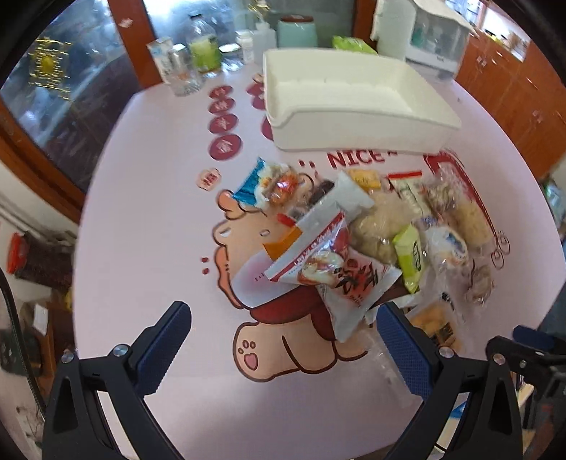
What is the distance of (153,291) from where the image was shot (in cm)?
24.7

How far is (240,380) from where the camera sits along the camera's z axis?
20.2cm

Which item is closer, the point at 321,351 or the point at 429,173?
the point at 321,351

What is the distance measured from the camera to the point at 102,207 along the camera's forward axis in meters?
0.309

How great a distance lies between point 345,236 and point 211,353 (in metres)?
0.196

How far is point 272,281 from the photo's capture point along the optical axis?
0.229 m

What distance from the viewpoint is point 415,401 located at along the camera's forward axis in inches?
6.90

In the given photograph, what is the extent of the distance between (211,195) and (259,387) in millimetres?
255

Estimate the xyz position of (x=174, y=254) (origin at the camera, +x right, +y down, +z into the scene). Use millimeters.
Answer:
(-143, 32, 266)

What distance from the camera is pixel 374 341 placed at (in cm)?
21.4

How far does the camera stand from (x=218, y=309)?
0.237 m

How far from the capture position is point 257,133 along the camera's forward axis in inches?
13.72

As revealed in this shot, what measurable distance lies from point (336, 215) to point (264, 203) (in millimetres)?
95

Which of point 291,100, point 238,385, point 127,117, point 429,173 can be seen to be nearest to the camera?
point 238,385

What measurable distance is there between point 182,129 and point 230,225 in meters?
0.248

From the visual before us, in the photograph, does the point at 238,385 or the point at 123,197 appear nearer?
the point at 238,385

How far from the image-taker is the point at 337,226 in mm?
214

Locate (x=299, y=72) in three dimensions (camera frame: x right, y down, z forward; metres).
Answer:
(0.035, -0.341, 0.390)

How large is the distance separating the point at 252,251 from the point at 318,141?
182mm

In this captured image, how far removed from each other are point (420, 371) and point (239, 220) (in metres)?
0.256

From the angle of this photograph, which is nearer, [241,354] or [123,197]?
[241,354]

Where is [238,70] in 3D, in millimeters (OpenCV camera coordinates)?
(-116, -421, 467)

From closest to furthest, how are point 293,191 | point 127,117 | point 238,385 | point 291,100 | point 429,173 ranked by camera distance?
1. point 238,385
2. point 293,191
3. point 429,173
4. point 291,100
5. point 127,117
